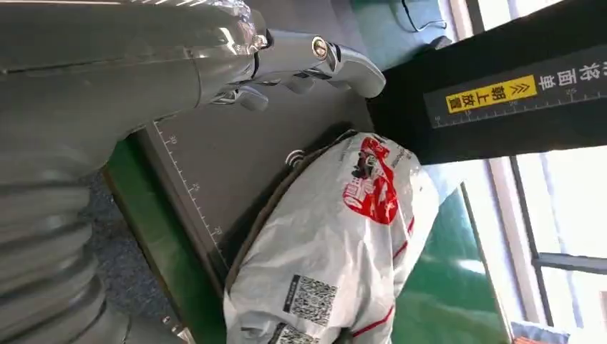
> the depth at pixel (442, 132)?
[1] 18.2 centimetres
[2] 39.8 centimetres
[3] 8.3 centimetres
2
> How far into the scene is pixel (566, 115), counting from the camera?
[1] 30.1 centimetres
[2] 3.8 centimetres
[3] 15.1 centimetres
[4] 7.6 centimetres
1
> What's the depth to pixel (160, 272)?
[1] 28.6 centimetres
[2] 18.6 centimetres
1
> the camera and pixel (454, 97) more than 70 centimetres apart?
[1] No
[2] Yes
1
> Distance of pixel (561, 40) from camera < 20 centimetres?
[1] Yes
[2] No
2
